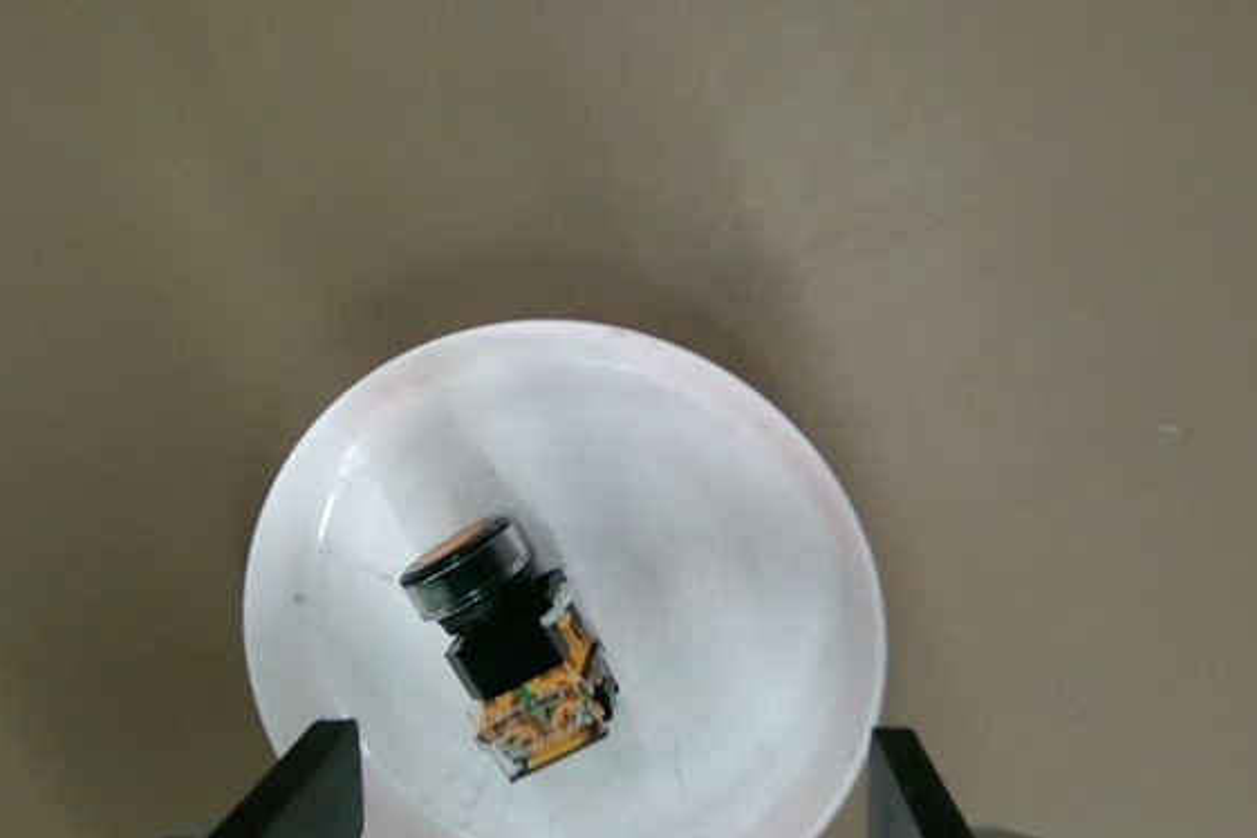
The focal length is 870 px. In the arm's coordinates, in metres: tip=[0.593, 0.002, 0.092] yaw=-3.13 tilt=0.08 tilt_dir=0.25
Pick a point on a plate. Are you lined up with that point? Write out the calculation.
Plate: at (720, 541)
Spot straight below the gripper: (663, 597)
Gap right in the picture ≈ 0.016 m
Gap up in the picture ≈ 0.017 m
Picture right, in the arm's axes = (cos(yaw), sin(yaw)) = (cos(-3.13), sin(-3.13)) = (-1.000, -0.012)
Picture up, in the arm's axes = (-sin(yaw), cos(yaw)) = (0.012, -1.000)
Move = gap right * picture right + gap up * picture up = 0.016 * (-1.000, -0.012) + 0.017 * (0.012, -1.000) = (-0.016, -0.017) m
Target = tip + move = (0.593, 0.002) + (-0.016, -0.017) = (0.577, -0.015) m
Distance to move = sqrt((-0.016)^2 + (-0.017)^2) = 0.023 m
Lined up (within 0.02 m)? 0.023 >= 0.02, so no
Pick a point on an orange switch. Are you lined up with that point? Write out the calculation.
Orange switch: at (507, 646)
Spot straight below the gripper: (663, 597)
Gap right in the picture ≈ -0.039 m
Gap up in the picture ≈ -0.005 m
Picture right, in the arm's axes = (cos(yaw), sin(yaw)) = (cos(-3.13), sin(-3.13)) = (-1.000, -0.012)
Picture up, in the arm's axes = (-sin(yaw), cos(yaw)) = (0.012, -1.000)
Move = gap right * picture right + gap up * picture up = -0.039 * (-1.000, -0.012) + (-0.005) * (0.012, -1.000) = (0.039, 0.005) m
Target = tip + move = (0.593, 0.002) + (0.039, 0.005) = (0.632, 0.007) m
Distance to move = sqrt(0.039^2 + 0.005^2) = 0.039 m
Lined up (within 0.02 m)? 0.039 >= 0.02, so no
